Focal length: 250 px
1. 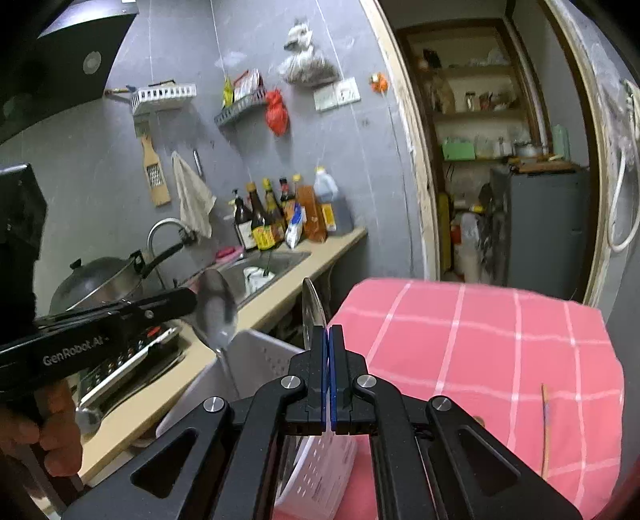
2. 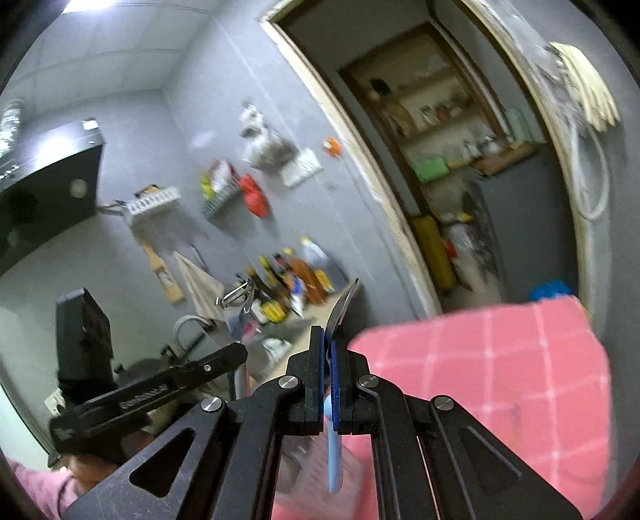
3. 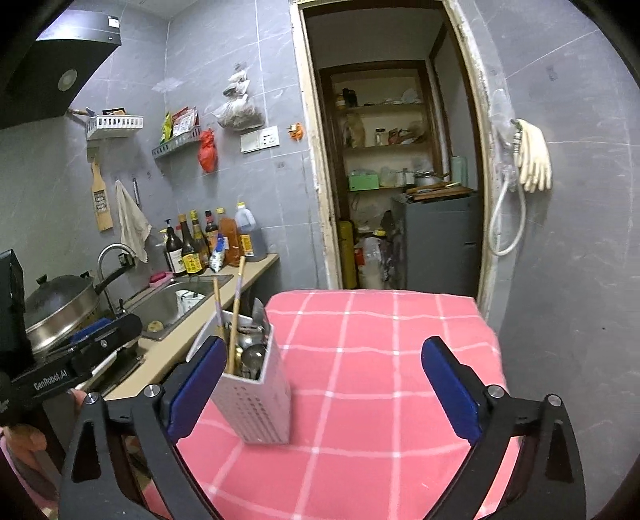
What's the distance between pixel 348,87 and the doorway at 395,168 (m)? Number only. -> 0.897
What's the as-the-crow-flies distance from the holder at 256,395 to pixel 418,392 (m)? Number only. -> 0.244
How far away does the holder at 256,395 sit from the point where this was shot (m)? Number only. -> 0.230
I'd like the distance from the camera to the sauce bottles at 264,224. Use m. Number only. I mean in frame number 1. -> 0.890
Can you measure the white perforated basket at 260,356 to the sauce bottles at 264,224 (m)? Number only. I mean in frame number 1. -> 0.756
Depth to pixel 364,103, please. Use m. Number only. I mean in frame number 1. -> 0.671
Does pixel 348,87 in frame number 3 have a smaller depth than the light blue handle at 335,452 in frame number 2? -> No
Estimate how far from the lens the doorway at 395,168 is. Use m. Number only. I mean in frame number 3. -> 2.021
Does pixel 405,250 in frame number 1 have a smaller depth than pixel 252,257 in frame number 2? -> Yes
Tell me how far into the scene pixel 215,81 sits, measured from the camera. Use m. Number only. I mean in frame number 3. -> 0.805
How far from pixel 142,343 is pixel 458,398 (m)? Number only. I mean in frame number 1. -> 0.549
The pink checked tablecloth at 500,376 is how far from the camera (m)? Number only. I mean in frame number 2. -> 0.275
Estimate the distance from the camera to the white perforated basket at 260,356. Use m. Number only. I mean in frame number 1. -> 0.191
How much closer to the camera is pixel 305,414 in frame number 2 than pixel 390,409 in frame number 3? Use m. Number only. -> 0.237
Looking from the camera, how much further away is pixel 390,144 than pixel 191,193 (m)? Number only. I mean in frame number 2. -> 0.673
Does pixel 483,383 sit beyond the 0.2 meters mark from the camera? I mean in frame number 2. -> Yes
